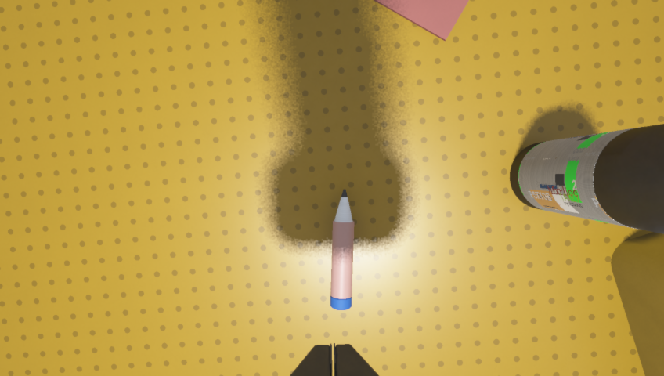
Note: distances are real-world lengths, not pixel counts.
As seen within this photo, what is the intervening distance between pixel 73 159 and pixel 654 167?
37.8cm

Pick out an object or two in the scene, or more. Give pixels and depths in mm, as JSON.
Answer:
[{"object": "marker", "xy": [342, 256], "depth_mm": 283}, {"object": "bottle", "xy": [597, 177], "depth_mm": 189}]

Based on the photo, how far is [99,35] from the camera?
299mm

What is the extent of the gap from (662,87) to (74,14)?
0.46m

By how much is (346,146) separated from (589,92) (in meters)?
0.19

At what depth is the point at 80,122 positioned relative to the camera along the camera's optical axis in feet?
0.99

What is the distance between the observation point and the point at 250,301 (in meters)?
0.30

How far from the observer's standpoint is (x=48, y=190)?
30.7 centimetres

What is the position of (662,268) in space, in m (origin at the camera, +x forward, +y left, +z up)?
(0.245, -0.216, -0.052)

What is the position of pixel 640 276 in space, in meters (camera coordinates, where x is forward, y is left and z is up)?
(0.262, -0.216, -0.062)

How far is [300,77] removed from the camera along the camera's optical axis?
29.4 centimetres

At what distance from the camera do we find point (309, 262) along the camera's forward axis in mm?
301

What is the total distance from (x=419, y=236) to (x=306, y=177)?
101 mm

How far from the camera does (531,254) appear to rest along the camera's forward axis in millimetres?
293

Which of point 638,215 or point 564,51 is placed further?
point 564,51

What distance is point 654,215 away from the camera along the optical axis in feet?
0.55

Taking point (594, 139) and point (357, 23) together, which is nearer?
point (594, 139)

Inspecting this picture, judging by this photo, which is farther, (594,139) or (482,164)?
(482,164)
